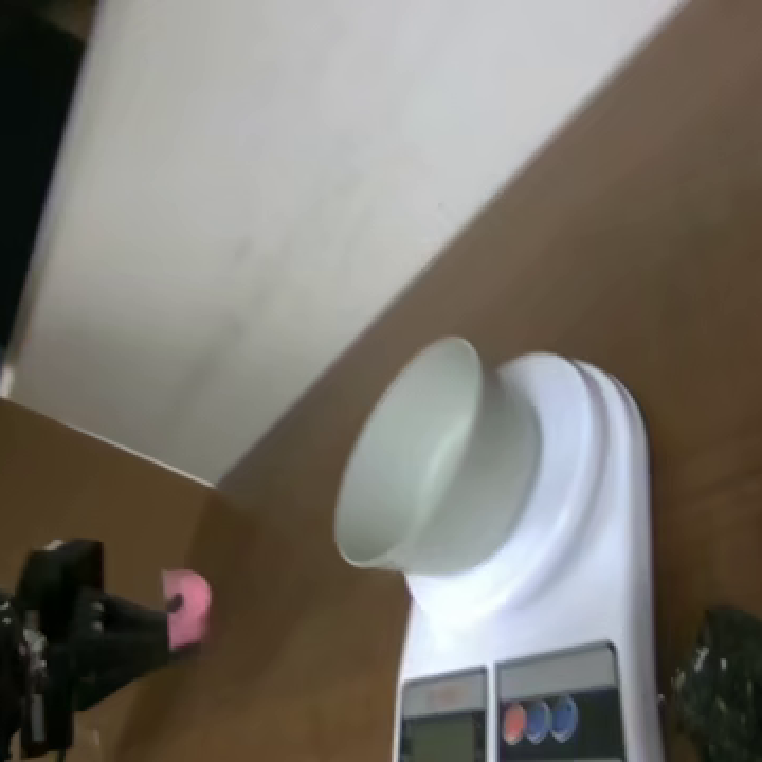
The approach-axis offset between the TCP and the white scale @ <528, 684> is 13.1 centimeters.
In the tool frame, the up-or-down offset from the tool line to the white scale @ <528, 684> is 15.8 centimeters down.
To be in line with the white scale @ <528, 684>, the fingertips should slide 6.6 centimeters to the right.
